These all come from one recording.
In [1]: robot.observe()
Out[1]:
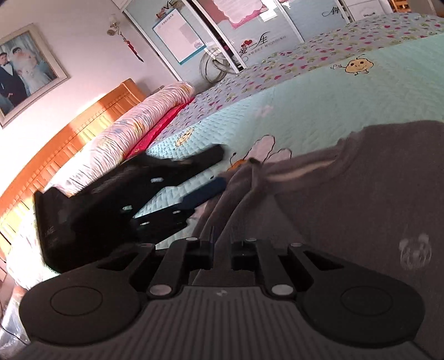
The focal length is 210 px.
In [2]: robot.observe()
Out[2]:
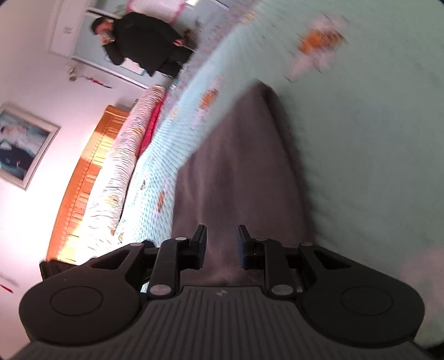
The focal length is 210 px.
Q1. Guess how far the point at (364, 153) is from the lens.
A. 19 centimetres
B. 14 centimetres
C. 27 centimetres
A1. B.

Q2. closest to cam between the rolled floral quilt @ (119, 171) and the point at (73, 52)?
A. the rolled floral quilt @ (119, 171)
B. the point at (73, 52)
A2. A.

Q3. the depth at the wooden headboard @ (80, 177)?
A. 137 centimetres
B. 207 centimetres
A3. A.

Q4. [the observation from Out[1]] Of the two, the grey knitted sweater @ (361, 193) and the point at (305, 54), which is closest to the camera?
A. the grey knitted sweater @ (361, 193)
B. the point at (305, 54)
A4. A.

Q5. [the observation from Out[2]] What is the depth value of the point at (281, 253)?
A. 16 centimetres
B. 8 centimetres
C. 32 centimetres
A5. B.

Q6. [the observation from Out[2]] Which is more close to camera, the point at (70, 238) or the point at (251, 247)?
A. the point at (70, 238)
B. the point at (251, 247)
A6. B.

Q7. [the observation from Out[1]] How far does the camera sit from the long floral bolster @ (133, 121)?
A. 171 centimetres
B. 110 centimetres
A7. B.

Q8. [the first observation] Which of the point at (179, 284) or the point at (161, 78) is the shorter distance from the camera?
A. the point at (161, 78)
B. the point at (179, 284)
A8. B.

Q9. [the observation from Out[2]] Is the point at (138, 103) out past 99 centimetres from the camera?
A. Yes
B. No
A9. A.

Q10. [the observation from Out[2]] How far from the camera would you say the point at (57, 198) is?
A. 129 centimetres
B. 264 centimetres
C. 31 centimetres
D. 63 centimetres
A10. A.

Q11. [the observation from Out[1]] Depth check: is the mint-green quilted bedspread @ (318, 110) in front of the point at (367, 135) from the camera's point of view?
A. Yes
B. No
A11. B.

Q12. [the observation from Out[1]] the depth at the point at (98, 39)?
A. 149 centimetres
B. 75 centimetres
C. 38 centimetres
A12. A.

